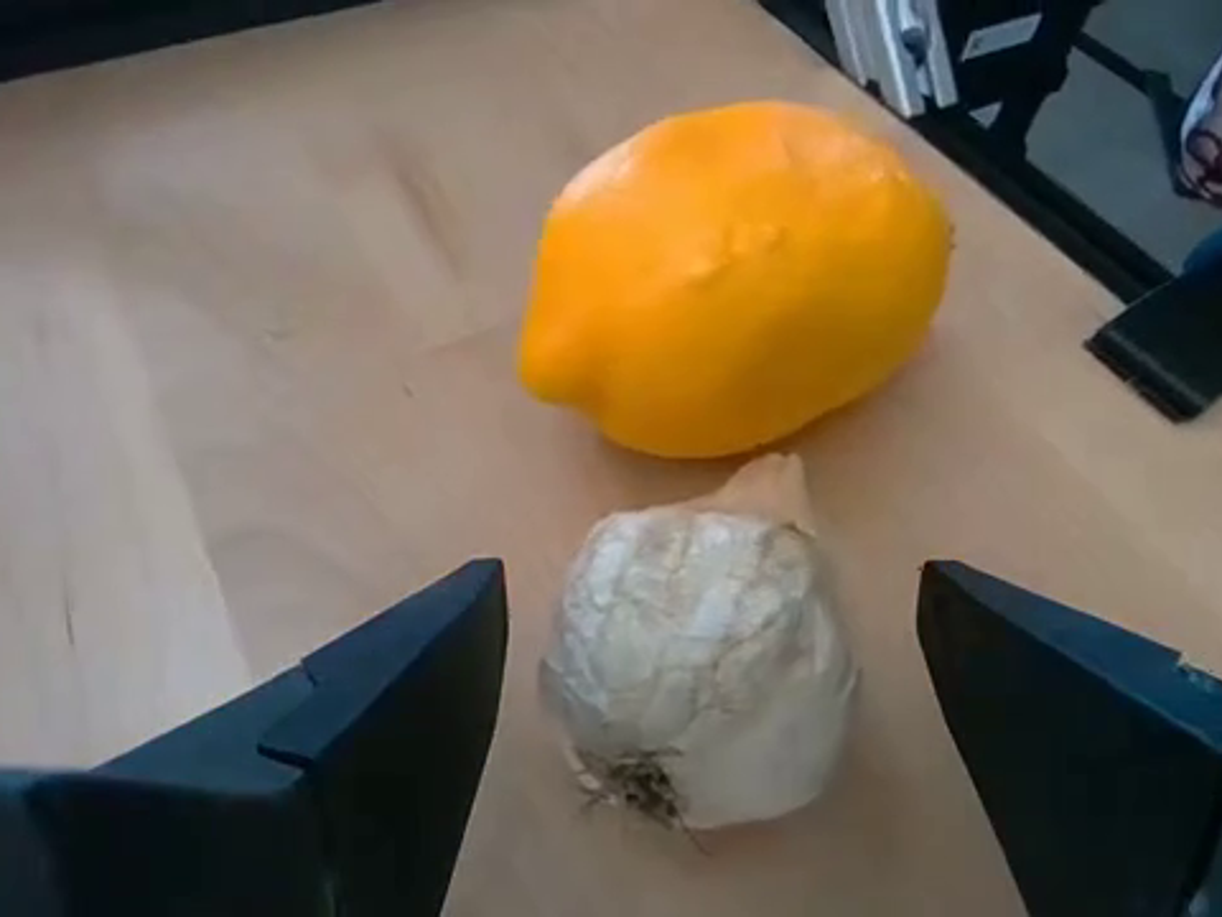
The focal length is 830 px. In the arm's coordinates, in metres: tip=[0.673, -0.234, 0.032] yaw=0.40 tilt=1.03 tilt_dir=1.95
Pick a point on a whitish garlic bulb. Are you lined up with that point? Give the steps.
Whitish garlic bulb: at (701, 668)
Where the gripper would land if lowered vertically: (721, 610)
Error right in the image ~ -0.004 m
Error up in the image ~ -0.016 m
Image right, in the arm's axes = (cos(yaw), sin(yaw)) = (cos(0.40), sin(0.40)) = (0.921, 0.389)
Image up, in the arm's axes = (-sin(yaw), cos(yaw)) = (-0.389, 0.921)
Move = error right * image right + error up * image up = -0.004 * (0.921, 0.389) + (-0.016) * (-0.389, 0.921) = (0.003, -0.016) m
New position = tip + move = (0.673, -0.234) + (0.003, -0.016) = (0.676, -0.250) m
Distance to move = sqrt(0.003**2 + (-0.016)**2) = 0.016 m
Lined up (within 0.02 m)? 0.016 < 0.02, so yes
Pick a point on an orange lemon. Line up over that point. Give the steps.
Orange lemon: at (734, 271)
Where the gripper would land if lowered vertically: (721, 610)
Error right in the image ~ 0.002 m
Error up in the image ~ 0.040 m
Image right, in the arm's axes = (cos(yaw), sin(yaw)) = (cos(0.40), sin(0.40)) = (0.921, 0.389)
Image up, in the arm's axes = (-sin(yaw), cos(yaw)) = (-0.389, 0.921)
Move = error right * image right + error up * image up = 0.002 * (0.921, 0.389) + 0.040 * (-0.389, 0.921) = (-0.014, 0.038) m
New position = tip + move = (0.673, -0.234) + (-0.014, 0.038) = (0.659, -0.196) m
Distance to move = sqrt((-0.014)**2 + 0.038**2) = 0.040 m
Lined up to begin with (within 0.02 m)? 0.040 >= 0.02, so no
